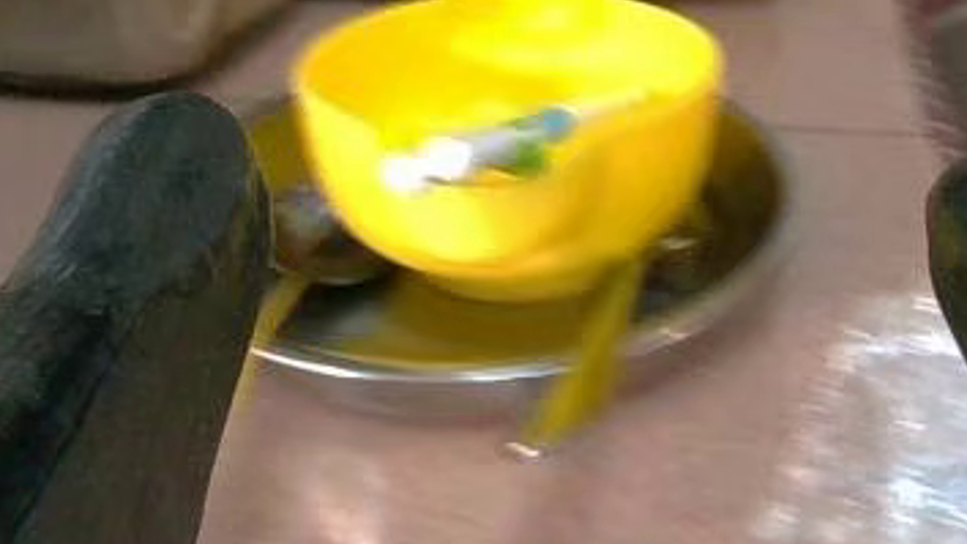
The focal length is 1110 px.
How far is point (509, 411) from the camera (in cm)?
24.1
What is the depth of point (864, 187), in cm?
34.3
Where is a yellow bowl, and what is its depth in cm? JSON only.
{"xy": [503, 47], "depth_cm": 34.0}
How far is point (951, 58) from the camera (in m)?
0.50
